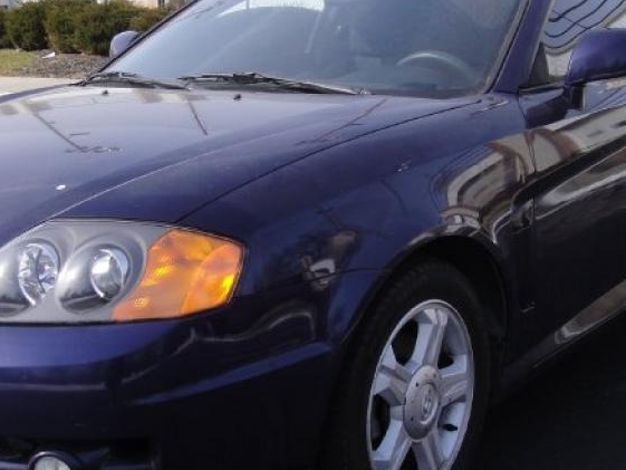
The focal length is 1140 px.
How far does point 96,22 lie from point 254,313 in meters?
19.8

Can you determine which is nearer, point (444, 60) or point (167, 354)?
point (167, 354)

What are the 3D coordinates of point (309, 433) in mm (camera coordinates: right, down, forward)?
(-8, 434, 2489)

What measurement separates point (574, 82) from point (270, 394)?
5.41 ft

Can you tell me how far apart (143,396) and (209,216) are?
424mm

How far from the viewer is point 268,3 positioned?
414 cm

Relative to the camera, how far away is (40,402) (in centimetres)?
227

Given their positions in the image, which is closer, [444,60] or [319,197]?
[319,197]

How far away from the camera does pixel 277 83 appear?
3560 mm

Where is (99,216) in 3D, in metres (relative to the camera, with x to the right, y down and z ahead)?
(-0.47, -0.04, 2.47)

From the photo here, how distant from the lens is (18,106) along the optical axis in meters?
3.69

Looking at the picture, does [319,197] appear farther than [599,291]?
No

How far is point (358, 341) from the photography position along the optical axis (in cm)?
259

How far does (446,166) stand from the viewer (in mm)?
2938

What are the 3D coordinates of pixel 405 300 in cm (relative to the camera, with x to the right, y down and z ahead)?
(22, 16, 270)

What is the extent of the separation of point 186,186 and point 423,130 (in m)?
0.75

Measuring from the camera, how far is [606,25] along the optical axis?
160 inches

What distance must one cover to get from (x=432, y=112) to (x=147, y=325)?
1.20 m

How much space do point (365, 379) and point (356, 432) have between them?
123mm

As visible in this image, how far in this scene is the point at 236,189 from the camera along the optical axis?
254cm

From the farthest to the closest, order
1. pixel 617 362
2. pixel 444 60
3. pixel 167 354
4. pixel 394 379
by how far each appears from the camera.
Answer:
pixel 617 362 → pixel 444 60 → pixel 394 379 → pixel 167 354

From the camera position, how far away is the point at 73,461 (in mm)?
2302

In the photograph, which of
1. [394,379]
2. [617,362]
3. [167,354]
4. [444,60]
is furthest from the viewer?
[617,362]
